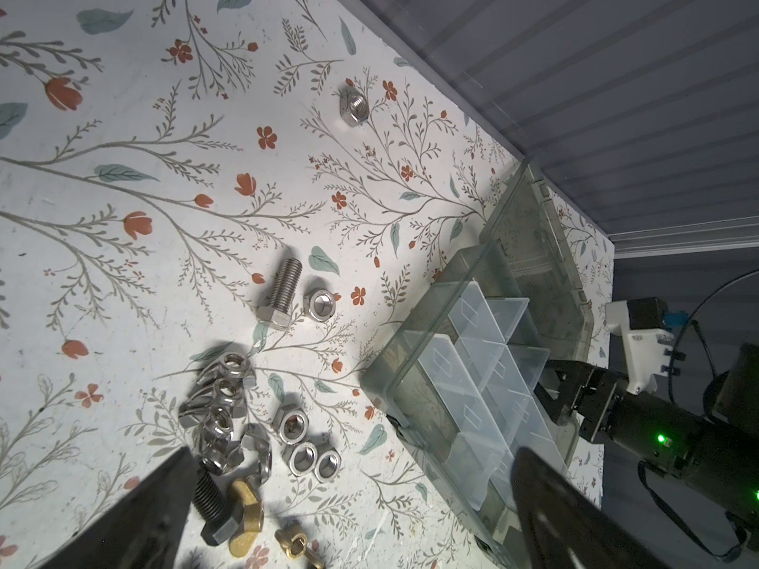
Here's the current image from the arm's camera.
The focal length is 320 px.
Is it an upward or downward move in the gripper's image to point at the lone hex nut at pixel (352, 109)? up
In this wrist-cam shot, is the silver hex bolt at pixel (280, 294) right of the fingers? no
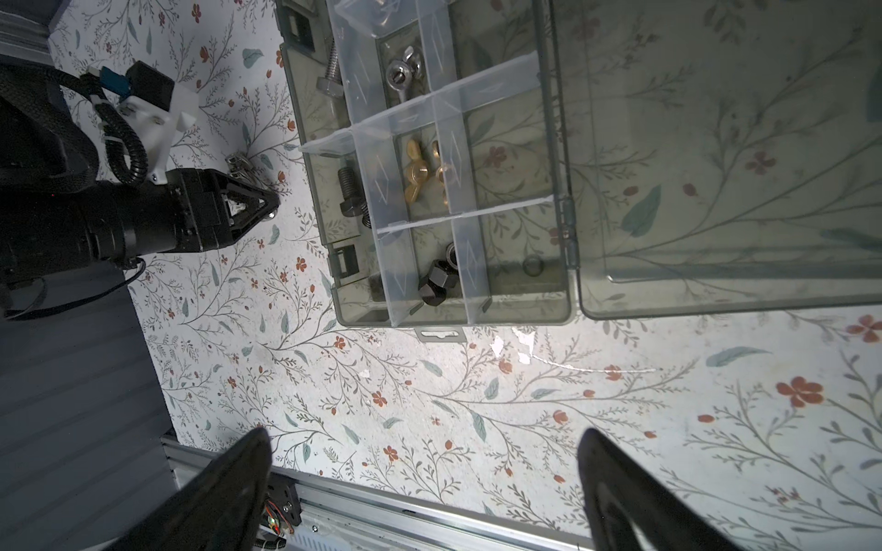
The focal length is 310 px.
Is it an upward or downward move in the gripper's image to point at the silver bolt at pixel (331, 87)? up
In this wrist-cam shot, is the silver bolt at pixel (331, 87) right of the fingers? no
